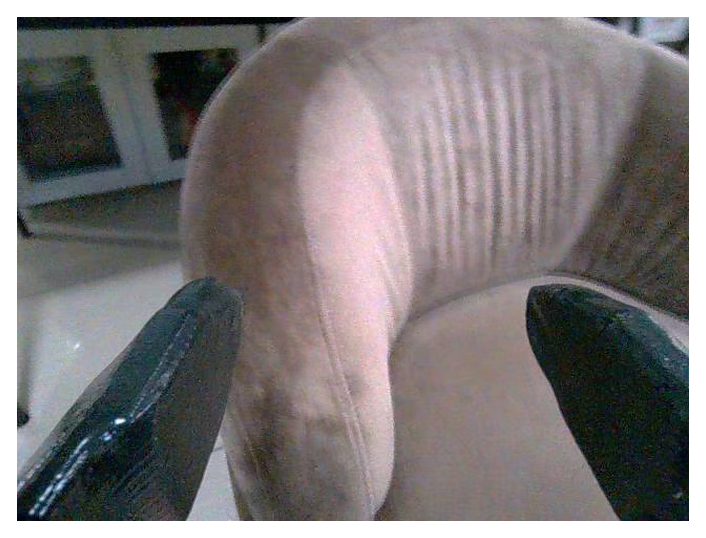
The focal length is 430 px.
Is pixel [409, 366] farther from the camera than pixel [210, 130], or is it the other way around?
pixel [409, 366]
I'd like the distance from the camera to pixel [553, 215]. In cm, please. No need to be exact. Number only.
67
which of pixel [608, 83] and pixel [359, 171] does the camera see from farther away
pixel [608, 83]
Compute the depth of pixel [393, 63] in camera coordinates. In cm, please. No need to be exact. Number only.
47
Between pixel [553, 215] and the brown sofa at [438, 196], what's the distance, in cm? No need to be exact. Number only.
25
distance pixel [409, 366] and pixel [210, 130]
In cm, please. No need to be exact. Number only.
36
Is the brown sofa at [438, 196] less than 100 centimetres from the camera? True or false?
True
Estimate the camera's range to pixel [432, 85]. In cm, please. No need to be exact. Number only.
49
